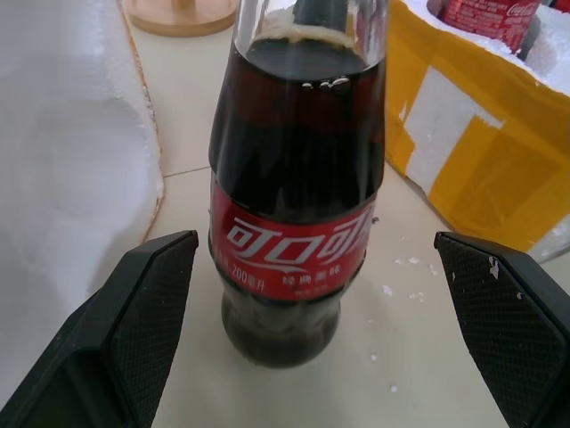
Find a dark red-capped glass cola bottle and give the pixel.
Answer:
(297, 215)

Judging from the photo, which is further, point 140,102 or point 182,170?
point 182,170

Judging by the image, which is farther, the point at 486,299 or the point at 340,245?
the point at 340,245

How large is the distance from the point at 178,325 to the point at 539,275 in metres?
0.08

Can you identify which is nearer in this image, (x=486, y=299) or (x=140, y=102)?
(x=486, y=299)

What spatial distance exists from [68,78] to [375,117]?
0.418 feet

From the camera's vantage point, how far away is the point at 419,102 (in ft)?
0.71

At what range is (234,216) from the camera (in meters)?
0.10

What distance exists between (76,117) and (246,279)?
0.11 m

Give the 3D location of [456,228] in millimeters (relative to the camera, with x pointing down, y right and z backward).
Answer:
(7, 109, -223)

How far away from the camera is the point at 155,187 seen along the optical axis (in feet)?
0.70

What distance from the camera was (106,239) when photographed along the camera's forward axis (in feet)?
0.57

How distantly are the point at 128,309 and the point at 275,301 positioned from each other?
5.8cm

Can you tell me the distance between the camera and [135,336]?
6.4 centimetres

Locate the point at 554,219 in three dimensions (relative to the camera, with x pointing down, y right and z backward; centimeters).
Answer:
(0.1, 13.1, -16.9)

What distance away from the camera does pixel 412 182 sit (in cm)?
25.8

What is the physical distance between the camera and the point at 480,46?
170 mm

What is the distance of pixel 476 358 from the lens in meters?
0.08
